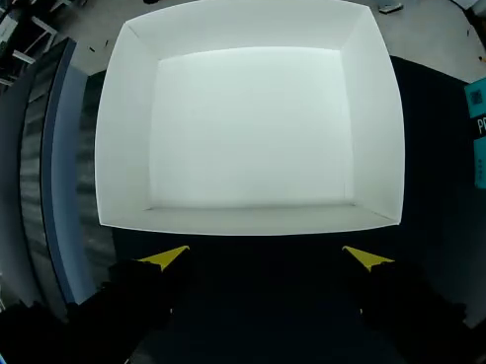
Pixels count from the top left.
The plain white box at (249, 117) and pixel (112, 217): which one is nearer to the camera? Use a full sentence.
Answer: Between the plain white box at (249, 117) and pixel (112, 217), the one closer to the camera is pixel (112, 217).
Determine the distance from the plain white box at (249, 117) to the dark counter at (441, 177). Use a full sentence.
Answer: In the real scene, the plain white box at (249, 117) and the dark counter at (441, 177) are separated by 43.9 cm, point to point.
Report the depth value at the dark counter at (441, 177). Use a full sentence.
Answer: The estimated depth of the dark counter at (441, 177) from the camera is 30.4 cm.
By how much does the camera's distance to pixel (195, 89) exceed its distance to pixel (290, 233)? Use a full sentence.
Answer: The additional distance from the camera to pixel (195, 89), beyond pixel (290, 233), is 13.6 cm.
